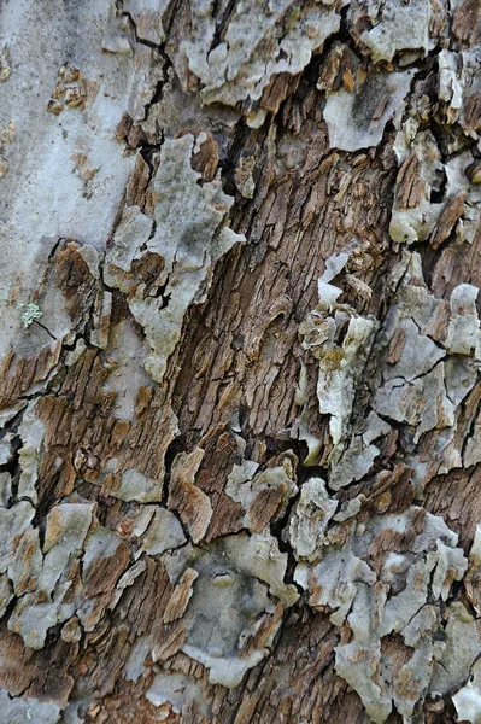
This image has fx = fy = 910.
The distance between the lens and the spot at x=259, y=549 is 30.8 cm.
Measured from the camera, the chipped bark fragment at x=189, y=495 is 31.2 cm away.
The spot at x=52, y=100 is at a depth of 30.8 cm.
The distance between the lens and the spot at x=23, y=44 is 30.6 cm.
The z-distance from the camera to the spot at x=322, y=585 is 30.6 cm.
